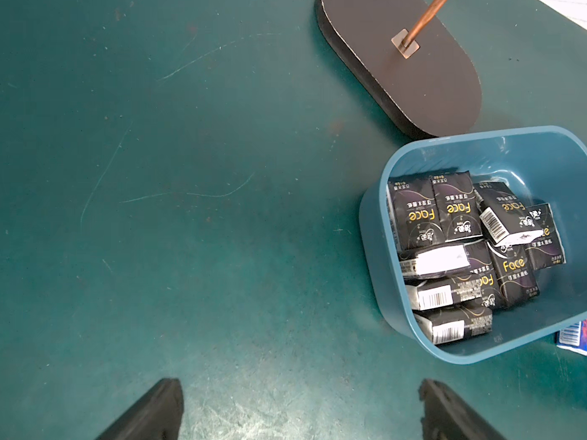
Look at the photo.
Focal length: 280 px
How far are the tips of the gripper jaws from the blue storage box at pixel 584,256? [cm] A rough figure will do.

34

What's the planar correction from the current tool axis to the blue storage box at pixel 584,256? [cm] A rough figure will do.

right by 28 / down by 5

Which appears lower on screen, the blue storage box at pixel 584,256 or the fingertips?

the fingertips

